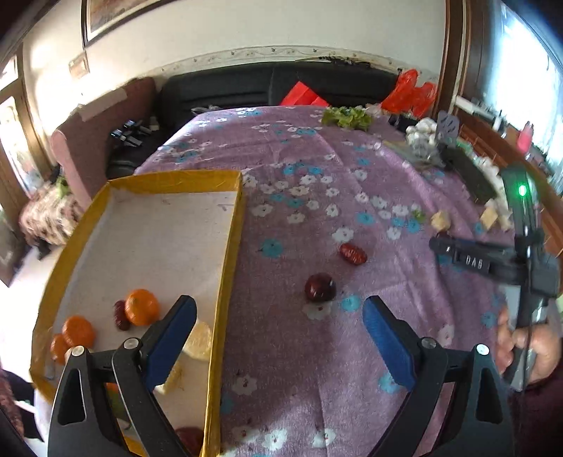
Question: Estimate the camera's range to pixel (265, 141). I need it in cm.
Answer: It's roughly 40.1 centimeters from the lens.

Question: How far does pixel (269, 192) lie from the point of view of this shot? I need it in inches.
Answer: Pixel (269, 192) sits about 11.5 inches away.

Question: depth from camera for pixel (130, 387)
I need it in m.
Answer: Its depth is about 0.042 meters.

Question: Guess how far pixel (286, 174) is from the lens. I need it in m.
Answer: Around 0.318 meters.

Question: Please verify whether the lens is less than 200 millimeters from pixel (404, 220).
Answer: no

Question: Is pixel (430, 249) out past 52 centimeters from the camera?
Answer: no

